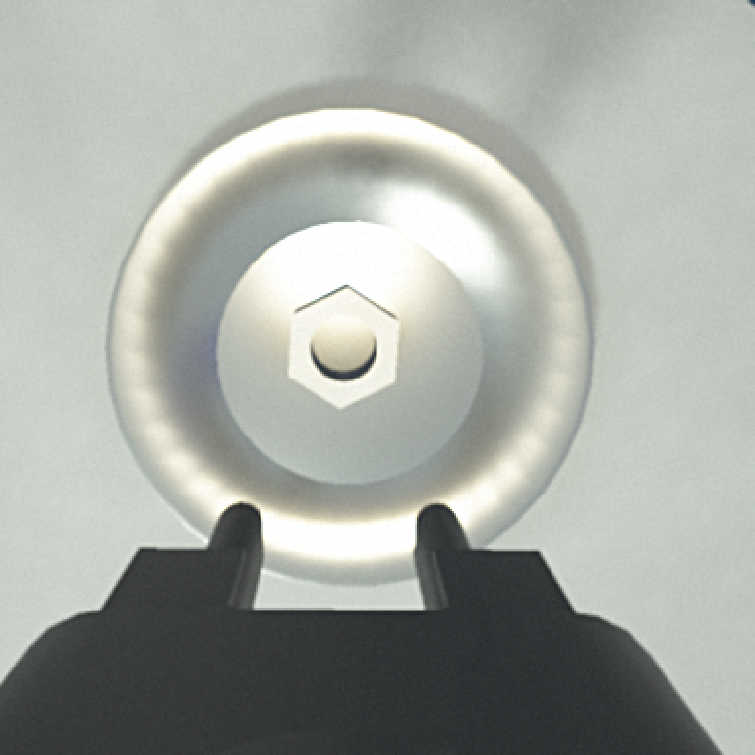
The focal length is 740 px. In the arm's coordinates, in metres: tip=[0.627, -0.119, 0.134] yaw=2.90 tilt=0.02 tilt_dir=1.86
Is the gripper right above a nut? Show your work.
Nut: at (354, 378)
Spot straight below the gripper: (337, 406)
Offset right in the picture ~ 0.006 m
Offset up in the picture ~ 0.015 m
Picture right, in the arm's axes = (cos(yaw), sin(yaw)) = (cos(2.90), sin(2.90)) = (-0.971, 0.239)
Picture up, in the arm's axes = (-sin(yaw), cos(yaw)) = (-0.239, -0.971)
Move = offset right * picture right + offset up * picture up = 0.006 * (-0.971, 0.239) + 0.015 * (-0.239, -0.971) = (-0.009, -0.013) m
New position = tip + move = (0.627, -0.119) + (-0.009, -0.013) = (0.618, -0.132) m
Length of the move = sqrt((-0.009)**2 + (-0.013)**2) = 0.016 m
Lined up (within 0.02 m)? 0.016 < 0.02, so yes
